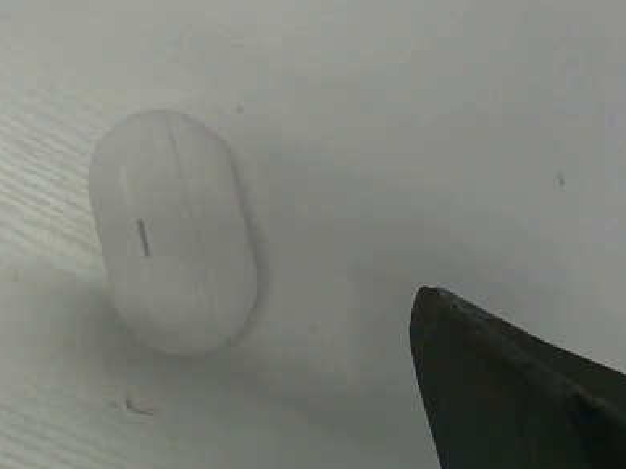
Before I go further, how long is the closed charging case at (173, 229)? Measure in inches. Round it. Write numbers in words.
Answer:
Three inches.
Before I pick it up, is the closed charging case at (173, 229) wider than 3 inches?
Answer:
No.
